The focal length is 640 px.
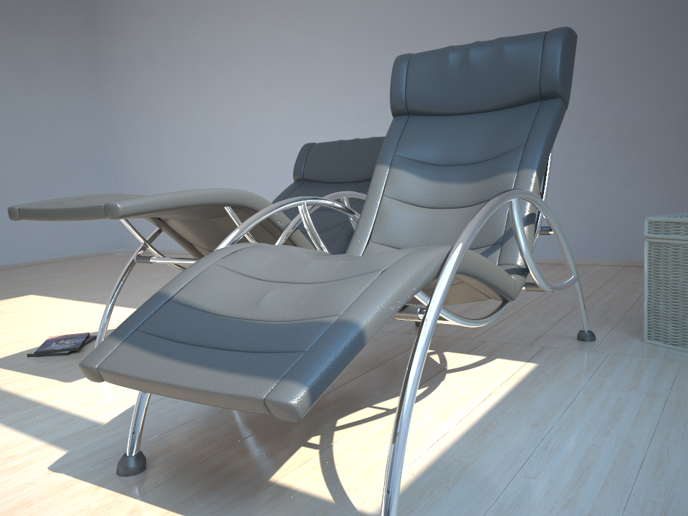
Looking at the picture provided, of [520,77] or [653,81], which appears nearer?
[520,77]

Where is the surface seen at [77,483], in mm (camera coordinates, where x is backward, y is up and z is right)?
(-1602, -567, -670)

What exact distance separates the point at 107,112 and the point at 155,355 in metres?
6.74

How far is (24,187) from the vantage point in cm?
662

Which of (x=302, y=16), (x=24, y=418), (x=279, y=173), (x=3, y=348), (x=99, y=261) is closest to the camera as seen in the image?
(x=24, y=418)

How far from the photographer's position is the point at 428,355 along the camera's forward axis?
8.39ft

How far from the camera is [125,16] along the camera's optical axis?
704 centimetres

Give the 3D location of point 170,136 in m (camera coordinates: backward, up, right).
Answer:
(-6.90, 1.32, -1.88)

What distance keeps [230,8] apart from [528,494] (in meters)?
5.83

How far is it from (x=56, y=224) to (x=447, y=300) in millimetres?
6019

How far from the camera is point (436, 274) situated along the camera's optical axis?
57.9 inches

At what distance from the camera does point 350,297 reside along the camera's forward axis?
53.4 inches

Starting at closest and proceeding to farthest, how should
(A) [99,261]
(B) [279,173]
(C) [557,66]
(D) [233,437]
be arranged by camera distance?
(D) [233,437], (C) [557,66], (B) [279,173], (A) [99,261]

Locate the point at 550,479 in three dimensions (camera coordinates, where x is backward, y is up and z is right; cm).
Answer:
(-149, -52, 49)

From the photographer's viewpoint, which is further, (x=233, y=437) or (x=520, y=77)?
(x=520, y=77)

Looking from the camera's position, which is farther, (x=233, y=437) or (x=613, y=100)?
(x=613, y=100)

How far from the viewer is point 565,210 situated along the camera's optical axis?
4.72 metres

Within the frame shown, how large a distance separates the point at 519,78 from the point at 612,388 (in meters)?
1.18

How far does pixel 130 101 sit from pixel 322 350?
672 centimetres

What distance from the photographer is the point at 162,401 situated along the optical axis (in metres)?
2.18

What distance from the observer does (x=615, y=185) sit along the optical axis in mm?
4515

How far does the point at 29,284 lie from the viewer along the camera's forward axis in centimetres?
524

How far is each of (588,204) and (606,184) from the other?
187mm
